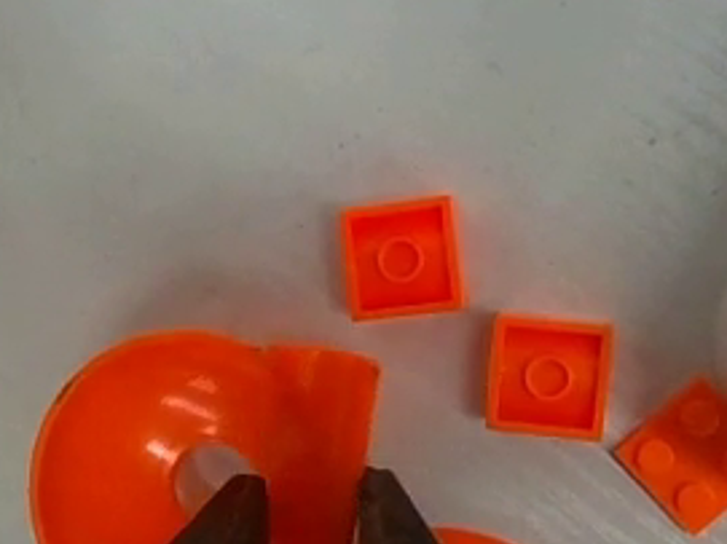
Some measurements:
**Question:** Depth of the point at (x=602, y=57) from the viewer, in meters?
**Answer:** approximately 0.148m

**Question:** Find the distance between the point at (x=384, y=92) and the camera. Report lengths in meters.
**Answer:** approximately 0.154m

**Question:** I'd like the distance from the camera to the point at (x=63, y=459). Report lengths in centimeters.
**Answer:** approximately 14.7cm

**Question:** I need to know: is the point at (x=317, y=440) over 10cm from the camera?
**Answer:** yes

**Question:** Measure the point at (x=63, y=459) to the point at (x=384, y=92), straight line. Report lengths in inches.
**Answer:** approximately 2.7in

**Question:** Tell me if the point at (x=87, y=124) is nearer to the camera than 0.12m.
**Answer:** no

